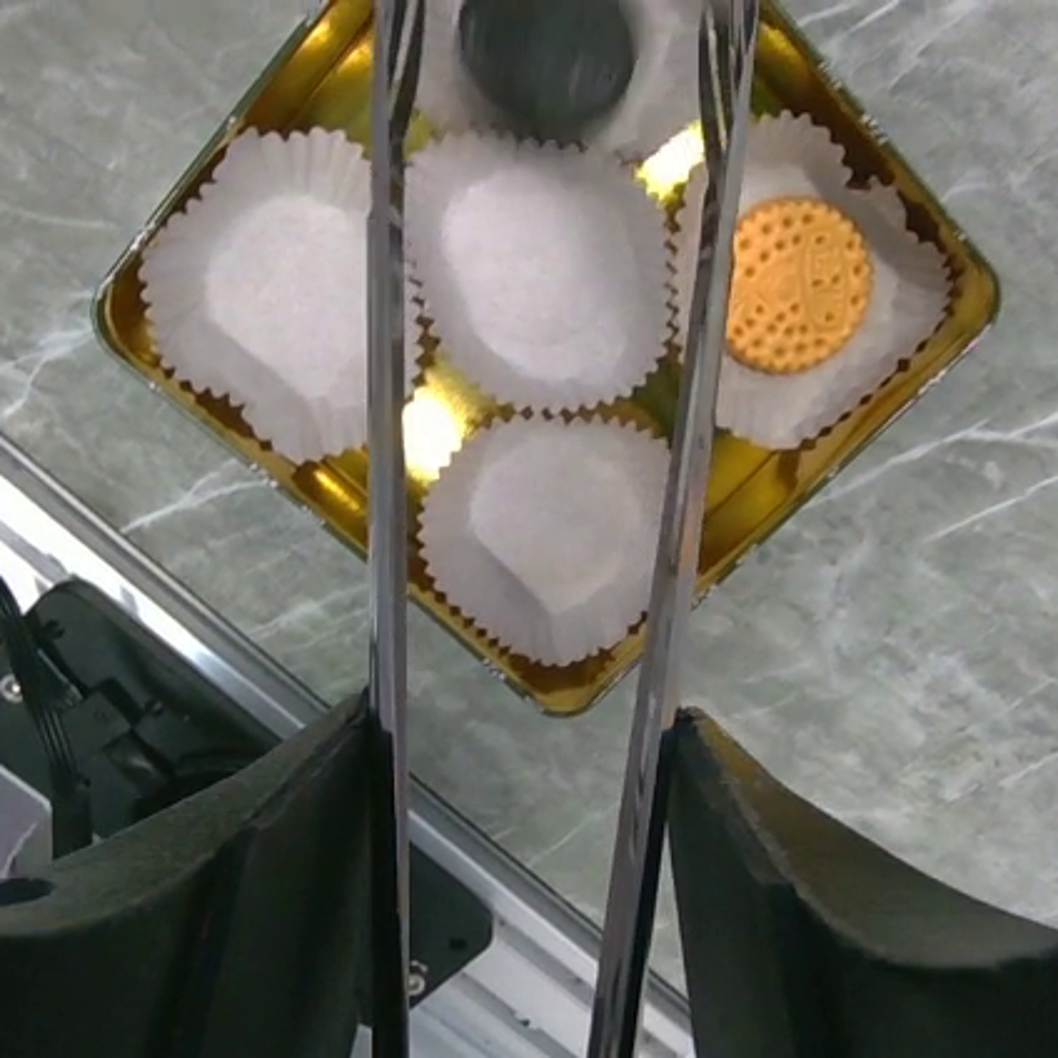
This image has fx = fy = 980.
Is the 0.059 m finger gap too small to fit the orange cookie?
No
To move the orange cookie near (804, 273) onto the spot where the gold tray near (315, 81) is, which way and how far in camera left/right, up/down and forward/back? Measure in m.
0.131 m left / 0.037 m up / 0.034 m back
